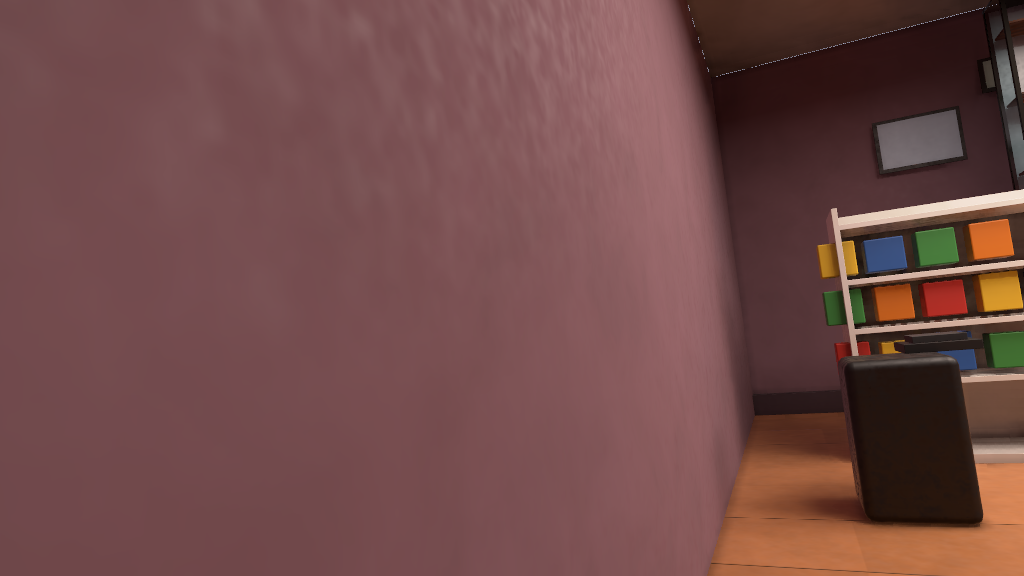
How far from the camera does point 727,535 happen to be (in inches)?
97.06

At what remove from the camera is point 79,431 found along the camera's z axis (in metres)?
0.330

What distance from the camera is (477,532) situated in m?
0.706

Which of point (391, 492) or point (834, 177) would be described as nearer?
point (391, 492)

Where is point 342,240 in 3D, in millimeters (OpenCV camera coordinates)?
(-155, -43, 552)

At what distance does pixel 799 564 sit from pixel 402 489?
2.036m

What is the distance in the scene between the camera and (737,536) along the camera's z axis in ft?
8.014

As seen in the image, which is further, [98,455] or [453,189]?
[453,189]

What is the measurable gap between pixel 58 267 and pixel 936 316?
4.314 meters

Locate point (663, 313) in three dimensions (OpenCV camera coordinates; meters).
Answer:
(0.494, 0.083, 1.969)

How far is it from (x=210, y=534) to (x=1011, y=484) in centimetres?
350.4

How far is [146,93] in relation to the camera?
392 mm

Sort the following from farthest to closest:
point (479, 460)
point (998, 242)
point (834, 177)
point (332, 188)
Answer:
point (834, 177), point (998, 242), point (479, 460), point (332, 188)

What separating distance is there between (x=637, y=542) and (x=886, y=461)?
163.4cm

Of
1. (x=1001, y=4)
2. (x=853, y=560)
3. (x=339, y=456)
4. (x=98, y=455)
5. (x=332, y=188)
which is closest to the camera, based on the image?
(x=98, y=455)

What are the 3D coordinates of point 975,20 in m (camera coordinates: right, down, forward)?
(3.804, -2.196, 4.960)

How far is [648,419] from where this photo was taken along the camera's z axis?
1.581 meters

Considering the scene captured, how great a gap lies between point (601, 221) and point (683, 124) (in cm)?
204.5

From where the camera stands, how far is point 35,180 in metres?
0.326

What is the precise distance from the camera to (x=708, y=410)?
8.731 feet

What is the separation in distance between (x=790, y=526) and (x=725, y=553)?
412mm

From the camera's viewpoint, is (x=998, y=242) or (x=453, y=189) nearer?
(x=453, y=189)

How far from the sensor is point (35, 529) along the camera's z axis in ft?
1.004
